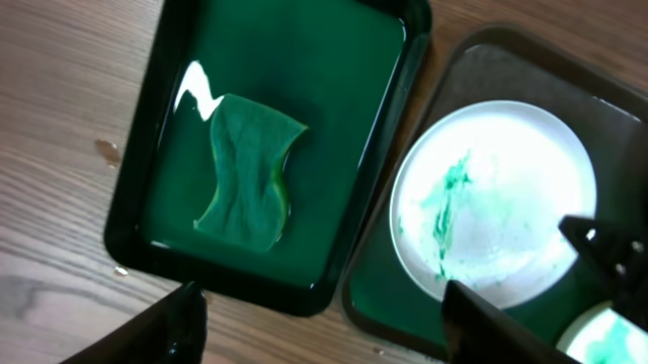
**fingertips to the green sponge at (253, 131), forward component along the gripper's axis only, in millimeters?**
172 mm

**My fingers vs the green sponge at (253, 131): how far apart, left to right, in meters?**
0.054 m left

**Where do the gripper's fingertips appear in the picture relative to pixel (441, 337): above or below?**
above

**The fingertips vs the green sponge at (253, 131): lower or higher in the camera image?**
lower

